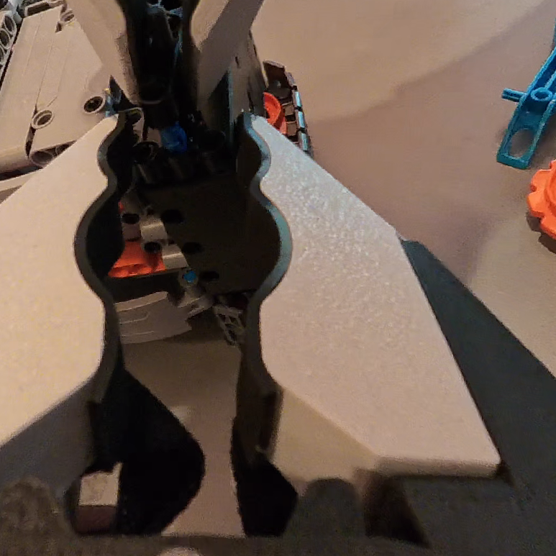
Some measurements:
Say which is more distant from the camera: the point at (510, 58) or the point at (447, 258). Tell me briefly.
The point at (510, 58) is deeper.
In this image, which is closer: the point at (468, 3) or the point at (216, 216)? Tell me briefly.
The point at (216, 216), I think.
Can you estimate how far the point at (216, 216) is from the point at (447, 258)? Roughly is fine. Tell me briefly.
My estimate is 11 centimeters.
